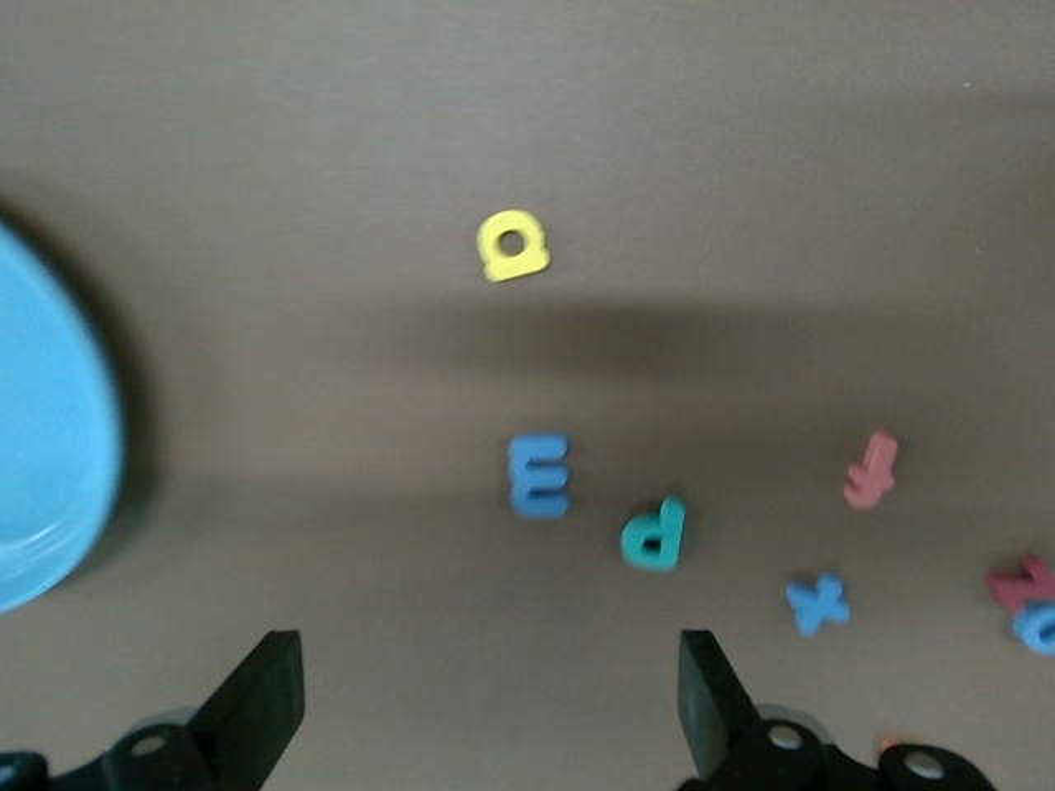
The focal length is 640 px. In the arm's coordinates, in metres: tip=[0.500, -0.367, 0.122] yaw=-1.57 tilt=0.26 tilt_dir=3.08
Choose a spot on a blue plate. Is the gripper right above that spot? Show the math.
Blue plate: pixel (60, 412)
Going straight down, the gripper lands at: (511, 456)
Offset right in the picture: about -0.186 m
Offset up in the picture: about 0.025 m
Picture right, in the arm's axes = (cos(yaw), sin(yaw)) = (cos(-1.57), sin(-1.57)) = (0.001, -1.000)
Picture up, in the arm's axes = (-sin(yaw), cos(yaw)) = (1.000, 0.001)
Move = offset right * picture right + offset up * picture up = -0.186 * (0.001, -1.000) + 0.025 * (1.000, 0.001) = (0.025, 0.186) m
Target = tip + move = (0.500, -0.367) + (0.025, 0.186) = (0.525, -0.181) m
Length of the move = sqrt(0.025^2 + 0.186^2) = 0.188 m
Lined up (within 0.02 m)? 0.188 >= 0.02, so no
